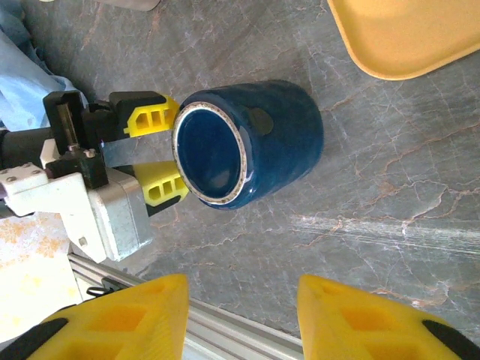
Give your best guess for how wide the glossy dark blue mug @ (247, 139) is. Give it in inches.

Approximately 3 inches.

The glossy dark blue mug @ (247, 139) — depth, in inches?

The camera is 7 inches from the glossy dark blue mug @ (247, 139).

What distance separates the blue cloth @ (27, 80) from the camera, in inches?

The blue cloth @ (27, 80) sits about 16 inches away.

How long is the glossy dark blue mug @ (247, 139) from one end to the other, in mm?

I'd guess 114 millimeters.

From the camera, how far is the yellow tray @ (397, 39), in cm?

It's 18 centimeters away.

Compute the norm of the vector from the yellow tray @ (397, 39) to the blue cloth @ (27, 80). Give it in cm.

Straight line: 47 centimeters.

